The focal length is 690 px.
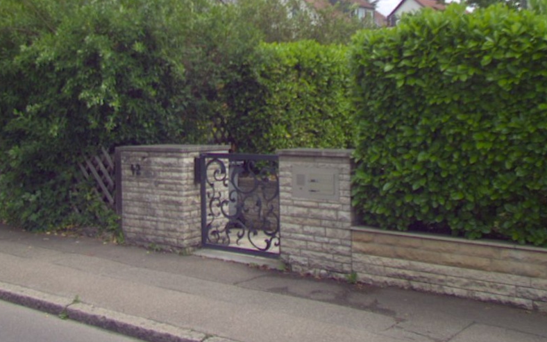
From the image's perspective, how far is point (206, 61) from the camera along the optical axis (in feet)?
30.9

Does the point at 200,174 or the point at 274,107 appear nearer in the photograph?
the point at 200,174

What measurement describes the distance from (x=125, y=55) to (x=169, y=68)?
0.72 m

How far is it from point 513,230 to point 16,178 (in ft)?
20.7

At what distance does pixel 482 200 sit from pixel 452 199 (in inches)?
8.7

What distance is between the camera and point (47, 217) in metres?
8.81

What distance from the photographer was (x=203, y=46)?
31.4ft

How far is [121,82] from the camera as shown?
8.01 meters

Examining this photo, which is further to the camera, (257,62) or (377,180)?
(257,62)

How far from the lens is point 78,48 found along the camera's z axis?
7840mm

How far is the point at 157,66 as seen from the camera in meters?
8.39

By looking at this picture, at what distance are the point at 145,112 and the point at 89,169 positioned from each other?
1.00 m

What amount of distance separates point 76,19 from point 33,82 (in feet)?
4.35

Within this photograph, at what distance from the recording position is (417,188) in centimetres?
600

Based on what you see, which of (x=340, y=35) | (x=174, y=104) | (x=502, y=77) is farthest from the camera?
(x=340, y=35)

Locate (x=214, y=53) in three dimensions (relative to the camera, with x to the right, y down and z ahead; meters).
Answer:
(-0.82, -1.57, 9.42)

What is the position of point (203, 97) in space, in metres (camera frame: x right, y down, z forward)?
(-0.99, -0.99, 9.57)

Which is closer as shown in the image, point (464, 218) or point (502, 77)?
point (502, 77)

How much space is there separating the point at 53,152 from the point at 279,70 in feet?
10.5

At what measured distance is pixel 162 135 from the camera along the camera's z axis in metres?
8.86

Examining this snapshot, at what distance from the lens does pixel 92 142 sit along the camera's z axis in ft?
27.7

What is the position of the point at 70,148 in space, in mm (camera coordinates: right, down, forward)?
(-2569, -265, 8509)

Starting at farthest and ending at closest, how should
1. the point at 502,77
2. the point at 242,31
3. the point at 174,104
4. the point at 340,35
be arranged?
the point at 340,35, the point at 174,104, the point at 242,31, the point at 502,77
